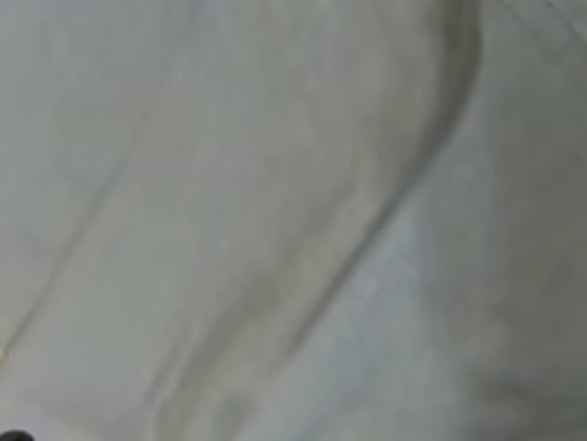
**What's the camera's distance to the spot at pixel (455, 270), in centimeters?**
It's about 18cm away.

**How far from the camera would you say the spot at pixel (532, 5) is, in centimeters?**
It's 15cm away.

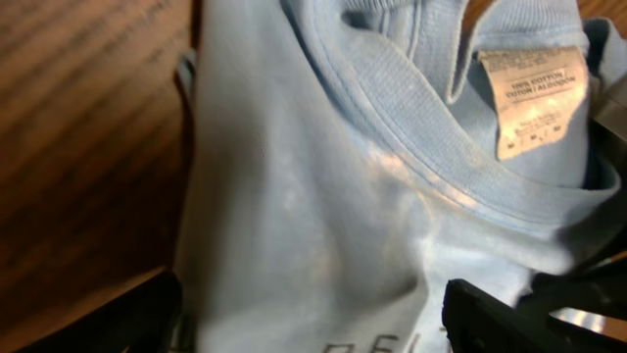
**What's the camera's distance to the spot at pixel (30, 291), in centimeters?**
It's about 9cm away.

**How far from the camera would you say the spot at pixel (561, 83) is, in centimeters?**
It's 16cm away.

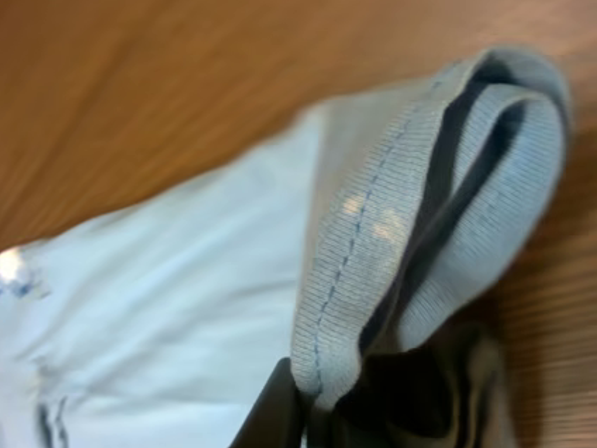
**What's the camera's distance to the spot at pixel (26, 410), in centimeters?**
It's about 47cm away.

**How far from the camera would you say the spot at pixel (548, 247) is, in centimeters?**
It's 17cm away.

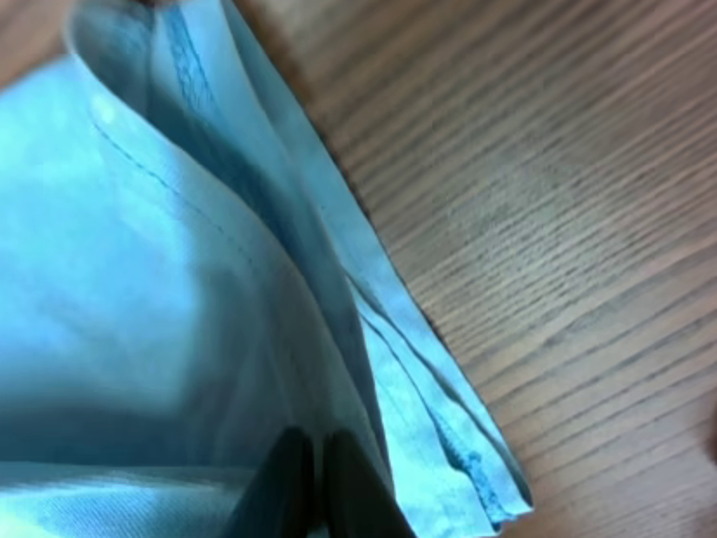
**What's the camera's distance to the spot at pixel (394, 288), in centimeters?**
It's about 17cm away.

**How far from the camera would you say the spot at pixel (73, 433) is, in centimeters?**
It's 17cm away.

